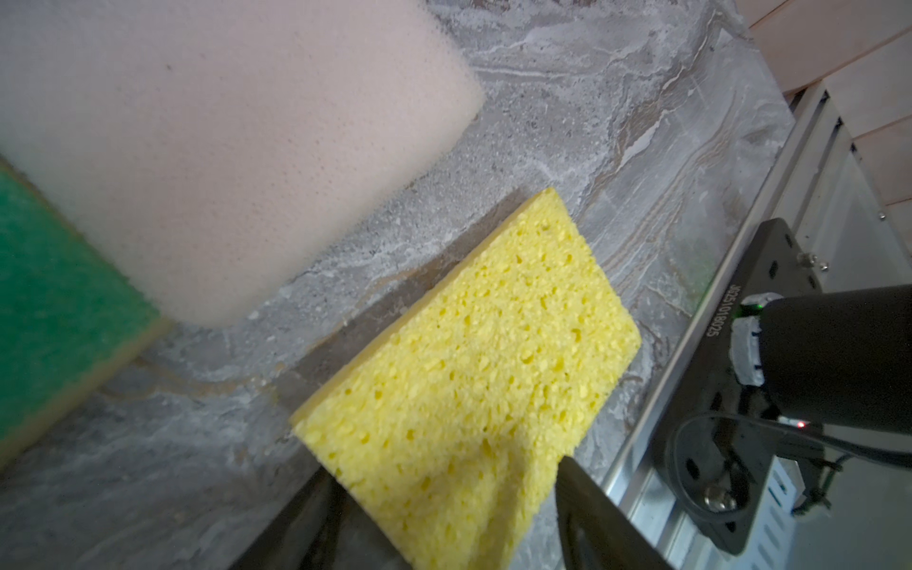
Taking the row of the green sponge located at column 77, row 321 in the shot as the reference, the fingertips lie below it.
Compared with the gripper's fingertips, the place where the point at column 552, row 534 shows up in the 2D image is lower.
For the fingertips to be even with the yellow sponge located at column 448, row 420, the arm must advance 0.007 meters.
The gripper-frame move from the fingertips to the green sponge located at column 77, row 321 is 0.075 meters left, 0.054 meters up and 0.007 meters back.
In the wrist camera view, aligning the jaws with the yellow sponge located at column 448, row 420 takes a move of 0.000 meters left and 0.013 meters up.
